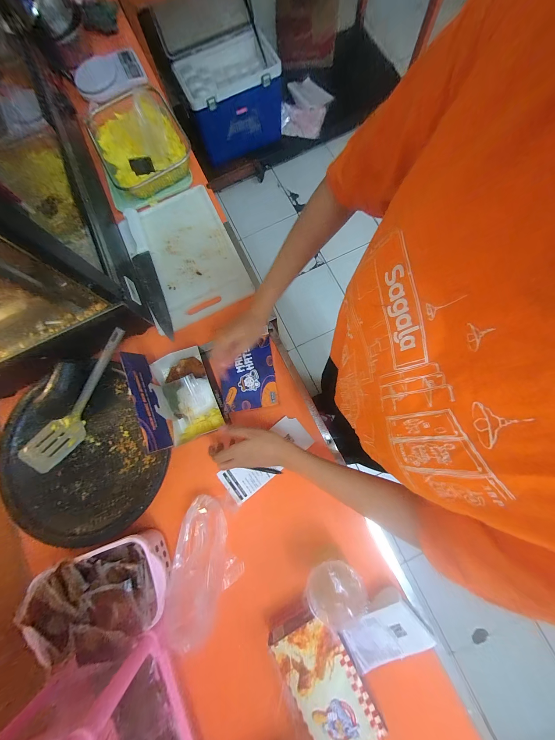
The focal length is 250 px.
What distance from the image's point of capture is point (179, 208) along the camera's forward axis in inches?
25.91

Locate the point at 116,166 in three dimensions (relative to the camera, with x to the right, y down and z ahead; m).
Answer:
(-0.427, -0.540, 0.661)

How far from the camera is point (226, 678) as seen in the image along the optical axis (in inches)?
18.85

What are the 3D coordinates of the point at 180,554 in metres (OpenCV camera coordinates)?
(-0.179, 0.341, 0.460)

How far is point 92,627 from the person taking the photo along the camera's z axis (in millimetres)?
389

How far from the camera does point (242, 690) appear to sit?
1.545 ft

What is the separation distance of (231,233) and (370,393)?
0.573 meters

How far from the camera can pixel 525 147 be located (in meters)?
0.144

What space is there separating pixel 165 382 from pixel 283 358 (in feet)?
0.862

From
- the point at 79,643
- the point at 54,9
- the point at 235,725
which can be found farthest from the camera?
the point at 54,9

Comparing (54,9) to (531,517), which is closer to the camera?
(531,517)

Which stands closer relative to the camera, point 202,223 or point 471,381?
point 471,381

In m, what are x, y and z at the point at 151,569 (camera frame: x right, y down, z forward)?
(-0.216, 0.341, 0.425)

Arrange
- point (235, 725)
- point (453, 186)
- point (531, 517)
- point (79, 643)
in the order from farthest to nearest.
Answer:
point (235, 725) > point (79, 643) > point (453, 186) > point (531, 517)

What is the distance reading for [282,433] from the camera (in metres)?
0.523

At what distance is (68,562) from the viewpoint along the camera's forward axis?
424 mm

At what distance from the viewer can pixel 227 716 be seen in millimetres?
448

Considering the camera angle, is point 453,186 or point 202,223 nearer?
point 453,186

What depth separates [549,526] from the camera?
5.65 inches

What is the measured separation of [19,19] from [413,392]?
1370mm

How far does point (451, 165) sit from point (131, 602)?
66.2 cm

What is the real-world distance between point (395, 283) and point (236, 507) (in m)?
0.502

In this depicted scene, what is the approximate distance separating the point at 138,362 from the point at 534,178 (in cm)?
58.9
